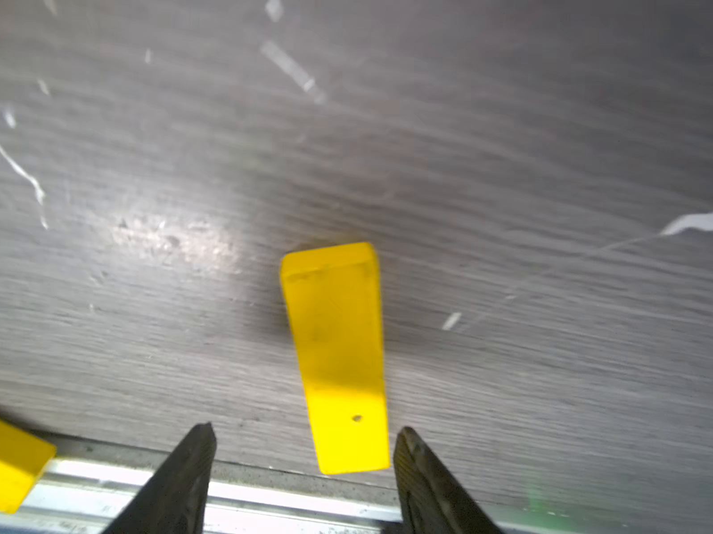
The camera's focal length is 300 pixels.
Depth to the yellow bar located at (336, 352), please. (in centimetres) 9.8 centimetres.
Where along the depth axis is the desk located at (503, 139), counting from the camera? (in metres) 0.094 metres.
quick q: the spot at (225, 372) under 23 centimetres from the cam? Yes.
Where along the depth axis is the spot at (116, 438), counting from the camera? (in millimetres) 124 millimetres.
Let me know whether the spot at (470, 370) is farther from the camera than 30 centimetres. No.
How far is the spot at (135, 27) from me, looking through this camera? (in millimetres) 71 millimetres.
